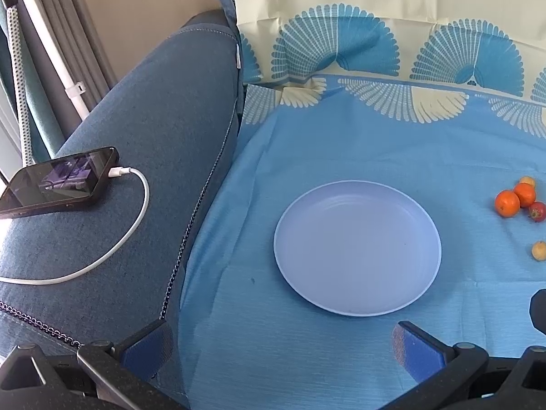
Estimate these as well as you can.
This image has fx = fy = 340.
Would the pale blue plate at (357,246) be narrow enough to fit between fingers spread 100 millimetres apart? no
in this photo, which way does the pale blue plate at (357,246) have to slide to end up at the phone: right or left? left
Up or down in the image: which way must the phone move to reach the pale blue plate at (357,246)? down
